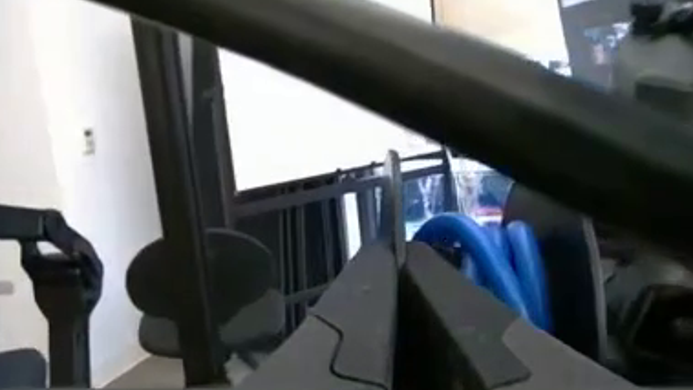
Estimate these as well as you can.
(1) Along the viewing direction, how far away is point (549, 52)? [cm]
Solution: 316.3 centimetres
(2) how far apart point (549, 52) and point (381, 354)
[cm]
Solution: 338.0 centimetres
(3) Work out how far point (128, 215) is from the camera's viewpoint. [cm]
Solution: 311.0 centimetres
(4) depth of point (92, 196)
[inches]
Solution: 113.8 inches
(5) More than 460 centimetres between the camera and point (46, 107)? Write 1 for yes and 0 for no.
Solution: 0
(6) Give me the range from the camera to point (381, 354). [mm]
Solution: 65 millimetres
